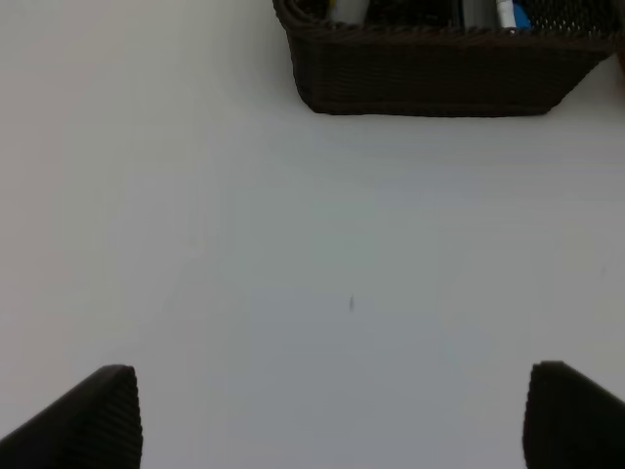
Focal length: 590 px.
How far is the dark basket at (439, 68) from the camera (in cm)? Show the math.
True size ≈ 24.6 cm
Opposite edges: (292, 58), (604, 58)
Apparent size = 604 − 292 = 312 px
Distance = focal length × true size ÷ apparent size = 590 × 24.6 ÷ 312 = 46.5 cm
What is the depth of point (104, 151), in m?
0.472
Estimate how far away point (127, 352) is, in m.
0.369
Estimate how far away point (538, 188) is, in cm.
51.1
